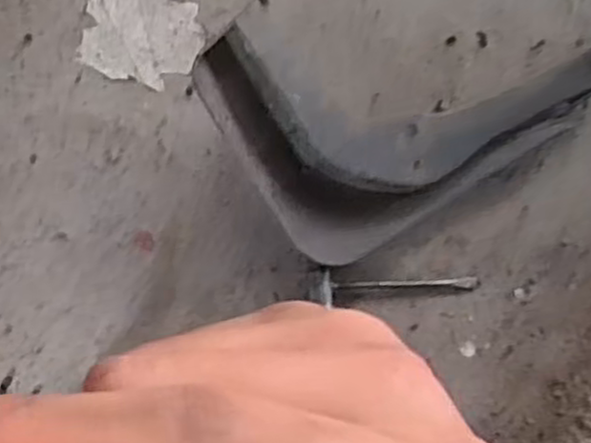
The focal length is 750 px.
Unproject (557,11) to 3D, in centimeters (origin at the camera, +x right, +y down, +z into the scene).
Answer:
(20.1, -16.9, 74.3)

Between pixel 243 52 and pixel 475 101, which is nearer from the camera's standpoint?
pixel 243 52

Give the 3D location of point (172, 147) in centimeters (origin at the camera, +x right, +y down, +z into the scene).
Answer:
(-10.2, -6.0, 62.1)

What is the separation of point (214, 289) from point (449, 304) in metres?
0.194

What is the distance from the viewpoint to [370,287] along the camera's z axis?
0.650 m

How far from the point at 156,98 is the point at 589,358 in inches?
16.08

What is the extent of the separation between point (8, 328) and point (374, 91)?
360 mm

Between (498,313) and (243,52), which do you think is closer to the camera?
(243,52)

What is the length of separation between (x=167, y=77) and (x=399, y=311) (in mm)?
267

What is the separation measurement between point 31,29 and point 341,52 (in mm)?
256

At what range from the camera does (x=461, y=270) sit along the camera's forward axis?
2.218 ft

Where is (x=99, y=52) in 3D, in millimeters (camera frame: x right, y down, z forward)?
(-161, -138, 614)

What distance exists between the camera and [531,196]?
2.300 ft

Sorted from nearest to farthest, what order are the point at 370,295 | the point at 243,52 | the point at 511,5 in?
the point at 243,52
the point at 370,295
the point at 511,5

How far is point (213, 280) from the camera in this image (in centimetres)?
61.0

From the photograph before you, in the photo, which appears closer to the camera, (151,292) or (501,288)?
(151,292)

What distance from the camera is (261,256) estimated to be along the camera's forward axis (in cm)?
62.6

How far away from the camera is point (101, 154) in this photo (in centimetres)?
60.2

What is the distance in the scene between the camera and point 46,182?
0.585 m

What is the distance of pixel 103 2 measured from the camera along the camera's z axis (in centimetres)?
62.6

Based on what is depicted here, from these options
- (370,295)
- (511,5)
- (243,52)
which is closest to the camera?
(243,52)

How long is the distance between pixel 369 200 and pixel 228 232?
11.0 cm

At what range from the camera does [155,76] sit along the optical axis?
0.623 metres
